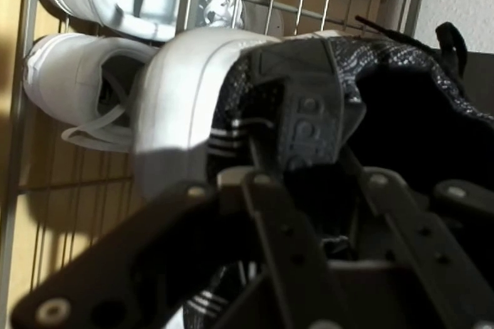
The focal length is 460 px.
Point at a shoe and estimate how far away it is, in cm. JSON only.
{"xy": [83, 68], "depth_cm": 34.9}
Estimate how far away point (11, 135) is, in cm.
42.8
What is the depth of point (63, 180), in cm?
47.6
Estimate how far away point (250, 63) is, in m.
0.158
